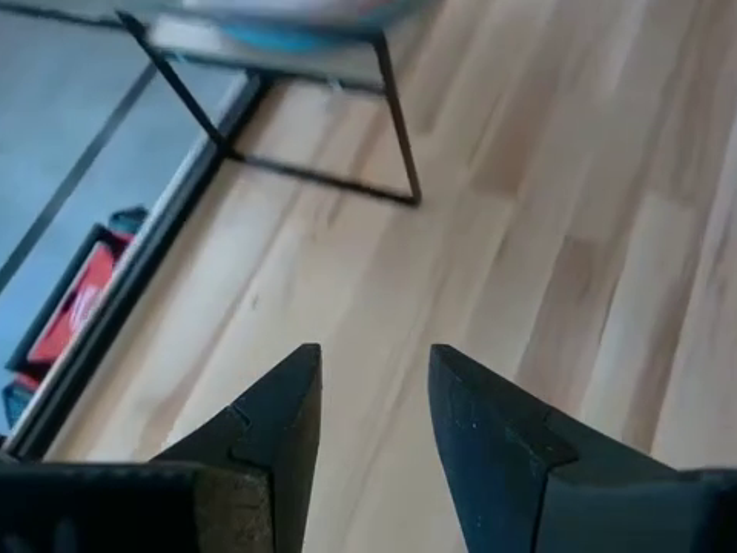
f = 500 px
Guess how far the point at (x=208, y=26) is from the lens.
0.340m
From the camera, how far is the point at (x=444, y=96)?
0.467m
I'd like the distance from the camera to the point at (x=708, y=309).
0.344m
